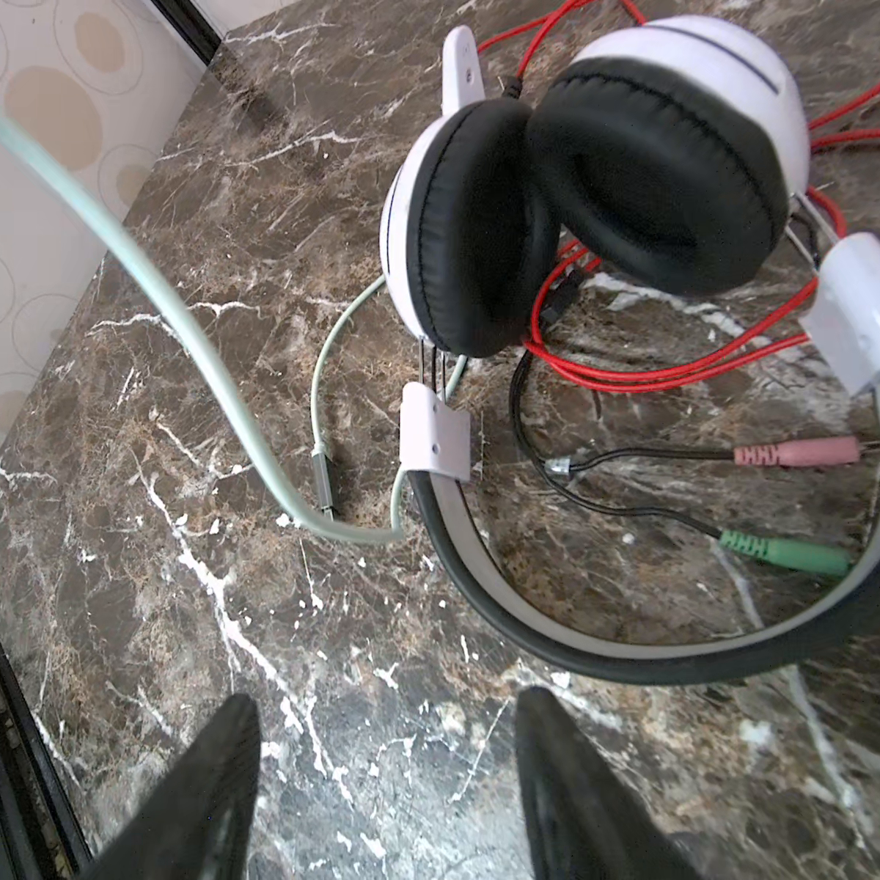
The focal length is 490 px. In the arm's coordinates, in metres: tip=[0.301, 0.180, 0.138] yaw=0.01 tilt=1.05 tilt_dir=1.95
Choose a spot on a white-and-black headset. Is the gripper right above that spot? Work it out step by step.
White-and-black headset: pixel (655, 154)
Going straight down, the gripper lands at: (558, 707)
Error right in the image ≈ 0.076 m
Error up in the image ≈ 0.140 m
Image right, in the arm's axes = (cos(yaw), sin(yaw)) = (cos(0.01), sin(0.01)) = (1.000, 0.010)
Image up, in the arm's axes = (-sin(yaw), cos(yaw)) = (-0.010, 1.000)
Move = error right × image right + error up × image up = 0.076 × (1.000, 0.010) + 0.140 × (-0.010, 1.000) = (0.075, 0.141) m
Target = tip + move = (0.301, 0.180) + (0.075, 0.141) = (0.376, 0.321) m
Distance to move = √(0.075² + 0.141²) = 0.160 m
Lined up (within 0.02 m)? 0.160 ≥ 0.02, so no
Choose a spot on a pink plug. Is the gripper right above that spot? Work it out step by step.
Pink plug: pixel (826, 450)
Going straight down, the gripper lands at: (558, 707)
Error right in the image ≈ 0.106 m
Error up in the image ≈ 0.072 m
Image right, in the arm's axes = (cos(yaw), sin(yaw)) = (cos(0.01), sin(0.01)) = (1.000, 0.010)
Image up, in the arm's axes = (-sin(yaw), cos(yaw)) = (-0.010, 1.000)
Move = error right × image right + error up × image up = 0.106 × (1.000, 0.010) + 0.072 × (-0.010, 1.000) = (0.105, 0.073) m
Target = tip + move = (0.301, 0.180) + (0.105, 0.073) = (0.406, 0.253) m
Distance to move = √(0.105² + 0.073²) = 0.128 m
Lined up (within 0.02 m)? 0.128 ≥ 0.02, so no
